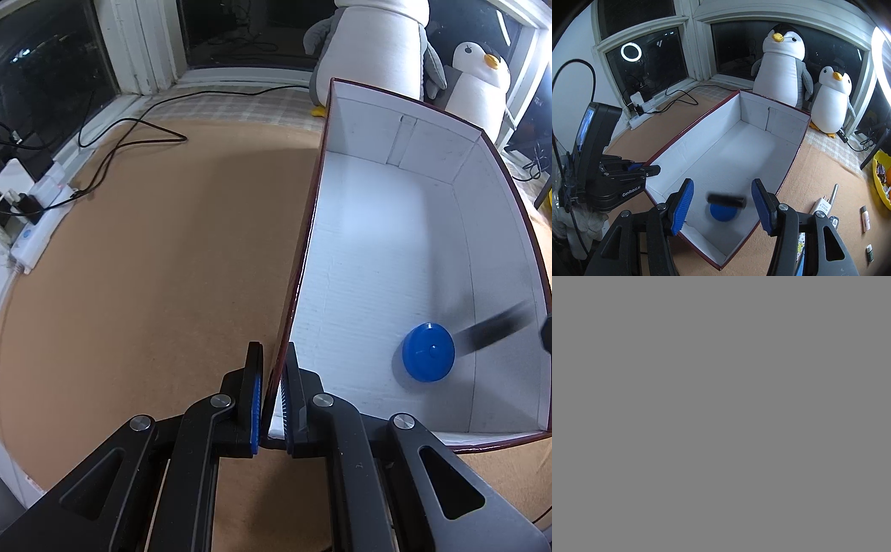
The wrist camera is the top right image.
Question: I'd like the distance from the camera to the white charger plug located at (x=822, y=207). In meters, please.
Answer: Depth: 0.178 m.

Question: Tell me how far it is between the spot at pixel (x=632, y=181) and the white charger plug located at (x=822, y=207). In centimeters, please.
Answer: Straight line: 31.8 cm.

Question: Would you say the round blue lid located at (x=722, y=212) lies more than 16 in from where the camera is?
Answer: nope

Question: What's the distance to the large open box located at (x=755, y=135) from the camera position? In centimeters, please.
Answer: Approximately 33.9 cm.

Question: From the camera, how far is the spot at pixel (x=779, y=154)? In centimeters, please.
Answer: It's about 29.3 cm away.

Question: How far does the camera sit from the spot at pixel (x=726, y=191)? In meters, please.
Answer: Somewhere near 0.253 m.

